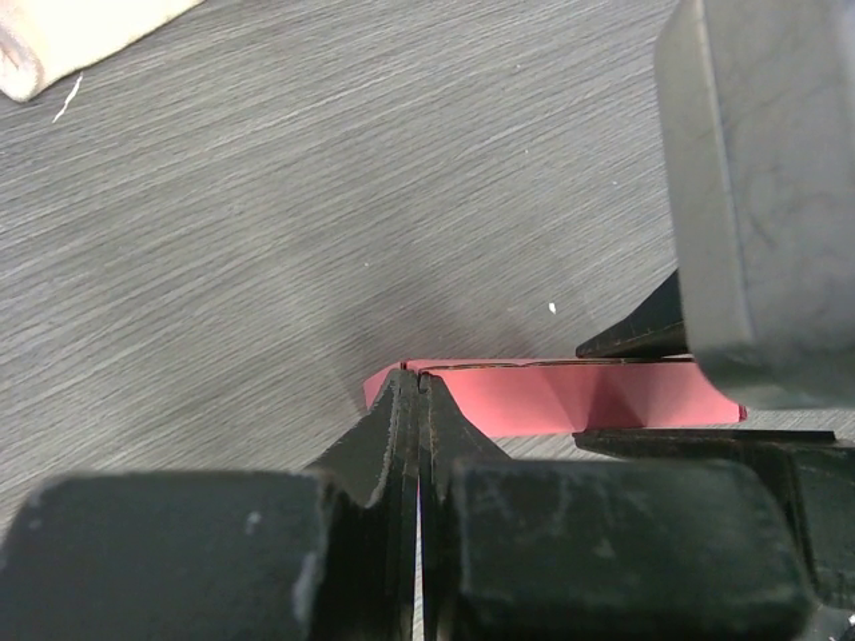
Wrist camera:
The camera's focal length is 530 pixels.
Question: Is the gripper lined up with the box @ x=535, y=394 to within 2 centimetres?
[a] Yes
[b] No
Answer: b

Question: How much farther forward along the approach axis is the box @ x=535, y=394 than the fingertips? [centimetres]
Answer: 0.7 centimetres

